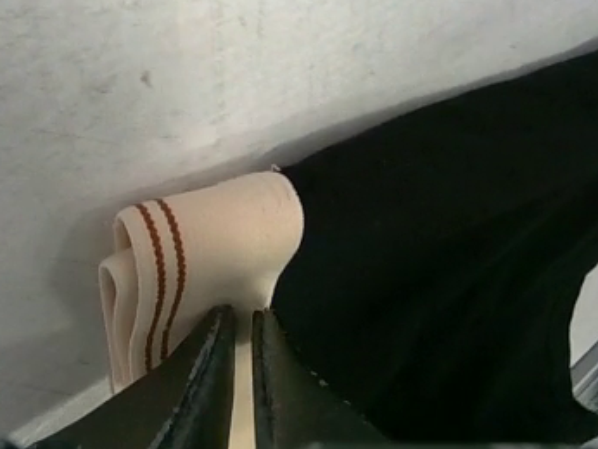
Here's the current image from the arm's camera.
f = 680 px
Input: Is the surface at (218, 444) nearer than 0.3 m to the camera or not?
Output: Yes
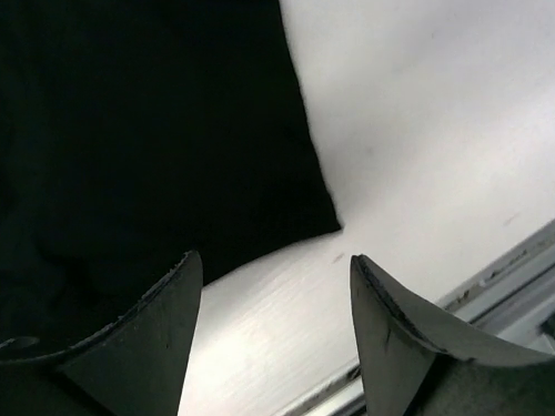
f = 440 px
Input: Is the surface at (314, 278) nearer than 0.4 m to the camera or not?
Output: Yes
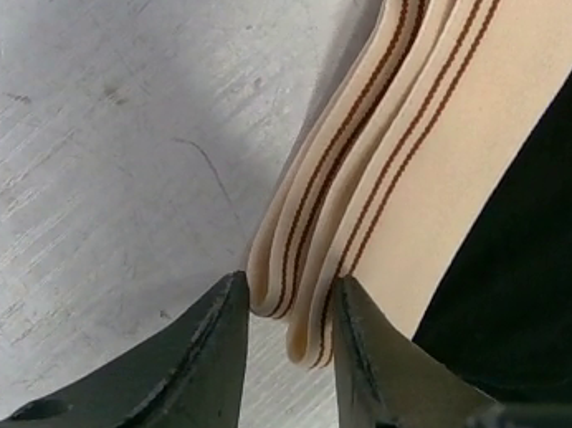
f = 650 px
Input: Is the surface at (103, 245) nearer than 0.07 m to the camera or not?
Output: No
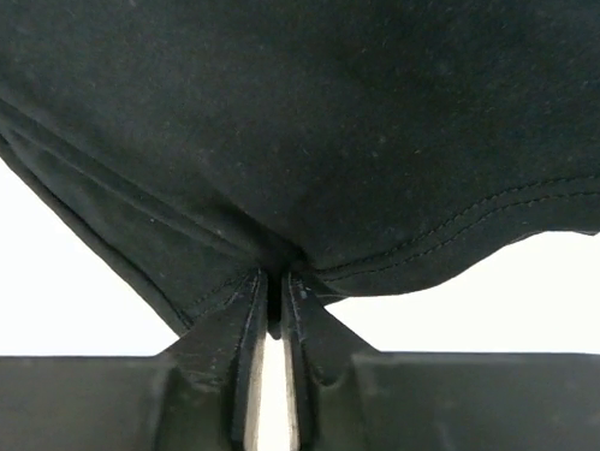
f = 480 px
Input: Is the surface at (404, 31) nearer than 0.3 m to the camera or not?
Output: Yes
